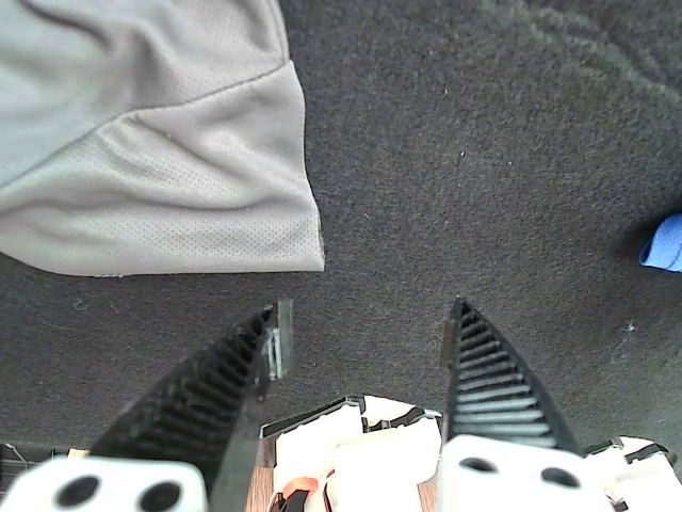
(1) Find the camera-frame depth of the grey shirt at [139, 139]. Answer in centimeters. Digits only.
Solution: 14.9
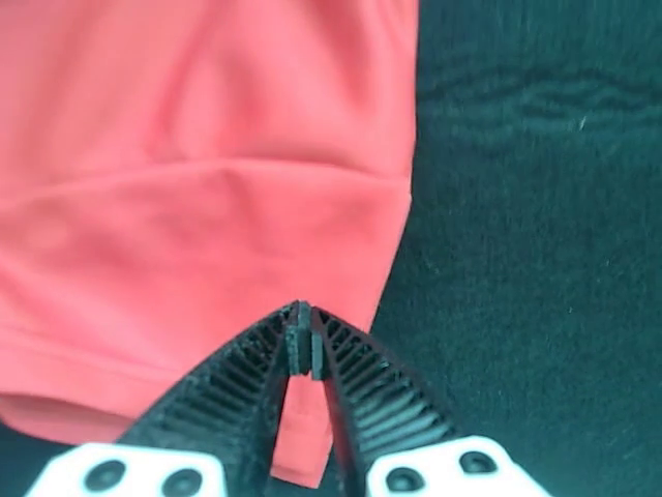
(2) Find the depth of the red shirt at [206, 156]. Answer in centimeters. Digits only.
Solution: 15.4
